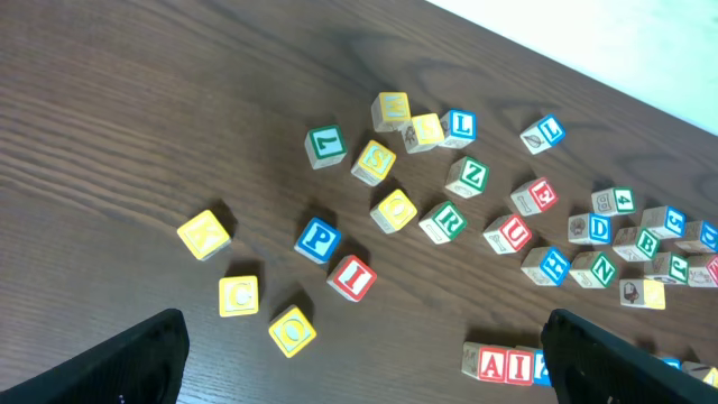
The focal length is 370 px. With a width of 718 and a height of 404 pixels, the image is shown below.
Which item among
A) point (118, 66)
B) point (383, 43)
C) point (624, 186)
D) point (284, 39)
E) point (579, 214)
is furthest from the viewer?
point (624, 186)

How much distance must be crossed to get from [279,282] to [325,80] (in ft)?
0.693

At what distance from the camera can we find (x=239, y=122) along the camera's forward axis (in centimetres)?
35.0

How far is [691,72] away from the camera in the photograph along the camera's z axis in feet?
1.459

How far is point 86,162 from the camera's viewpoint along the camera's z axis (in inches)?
12.12

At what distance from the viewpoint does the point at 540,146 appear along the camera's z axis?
0.421 m

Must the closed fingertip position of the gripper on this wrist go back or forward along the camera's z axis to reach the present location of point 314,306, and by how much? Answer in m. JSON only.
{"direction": "forward", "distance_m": 0.239}

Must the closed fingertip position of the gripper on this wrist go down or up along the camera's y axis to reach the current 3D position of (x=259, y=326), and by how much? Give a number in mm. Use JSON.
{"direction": "down", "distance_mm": 75}

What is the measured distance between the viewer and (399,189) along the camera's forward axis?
1.251ft

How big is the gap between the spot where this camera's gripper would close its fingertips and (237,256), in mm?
256

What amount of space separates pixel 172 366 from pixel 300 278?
24.6 centimetres

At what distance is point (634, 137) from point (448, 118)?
301 mm

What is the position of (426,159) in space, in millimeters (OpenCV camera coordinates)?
(70, -46, 396)

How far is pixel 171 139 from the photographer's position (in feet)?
1.083

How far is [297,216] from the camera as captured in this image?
1.138 ft

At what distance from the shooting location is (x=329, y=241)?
32.0cm

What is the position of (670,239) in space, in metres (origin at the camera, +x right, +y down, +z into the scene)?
(0.402, 0.048, 0.470)

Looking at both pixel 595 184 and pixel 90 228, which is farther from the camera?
pixel 595 184

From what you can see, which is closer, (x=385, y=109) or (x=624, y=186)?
(x=385, y=109)

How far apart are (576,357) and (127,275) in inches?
12.94

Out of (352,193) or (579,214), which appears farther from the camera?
(579,214)

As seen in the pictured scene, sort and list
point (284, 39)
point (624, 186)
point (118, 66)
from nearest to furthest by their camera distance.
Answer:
point (118, 66) < point (284, 39) < point (624, 186)

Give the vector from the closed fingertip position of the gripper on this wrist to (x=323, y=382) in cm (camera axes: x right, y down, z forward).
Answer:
(-3.3, 12.6, 22.8)

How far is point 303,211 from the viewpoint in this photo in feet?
1.147

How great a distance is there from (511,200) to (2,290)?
0.471 metres

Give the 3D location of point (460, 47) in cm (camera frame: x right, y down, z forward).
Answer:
(12.0, -18.8, 44.1)

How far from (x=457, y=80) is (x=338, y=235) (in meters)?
0.243
